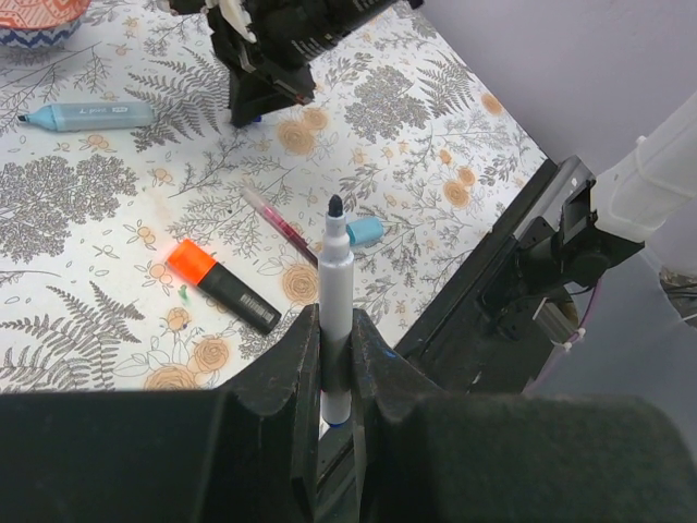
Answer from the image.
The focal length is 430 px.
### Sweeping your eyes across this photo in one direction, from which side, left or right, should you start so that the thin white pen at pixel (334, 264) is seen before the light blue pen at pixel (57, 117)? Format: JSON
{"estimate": "right"}

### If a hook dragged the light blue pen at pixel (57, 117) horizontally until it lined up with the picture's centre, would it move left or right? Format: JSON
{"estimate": "right"}

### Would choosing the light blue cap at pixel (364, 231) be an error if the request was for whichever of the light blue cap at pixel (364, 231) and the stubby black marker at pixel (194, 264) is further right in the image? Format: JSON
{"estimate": "no"}

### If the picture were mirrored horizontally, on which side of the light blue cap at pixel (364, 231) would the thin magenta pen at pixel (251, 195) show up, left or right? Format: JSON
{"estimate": "right"}

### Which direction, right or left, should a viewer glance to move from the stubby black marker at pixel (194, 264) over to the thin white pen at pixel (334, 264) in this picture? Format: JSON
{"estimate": "right"}

